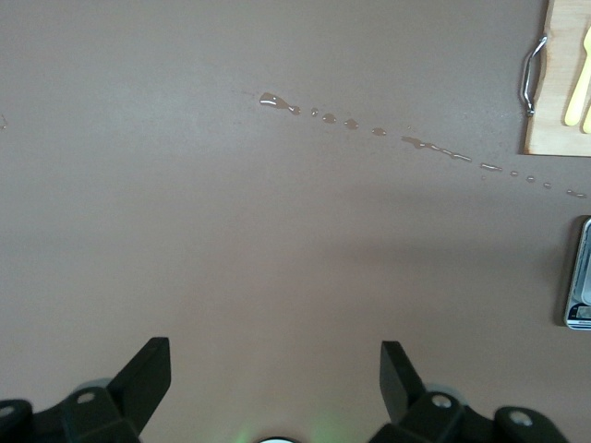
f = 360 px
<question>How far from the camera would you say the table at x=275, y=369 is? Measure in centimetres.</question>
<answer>approximately 67.6 cm</answer>
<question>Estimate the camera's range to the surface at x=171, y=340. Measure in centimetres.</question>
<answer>approximately 66.8 cm</answer>
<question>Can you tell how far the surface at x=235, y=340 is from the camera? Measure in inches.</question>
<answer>approximately 26.2 in</answer>
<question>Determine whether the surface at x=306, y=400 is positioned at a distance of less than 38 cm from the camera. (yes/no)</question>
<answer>no</answer>
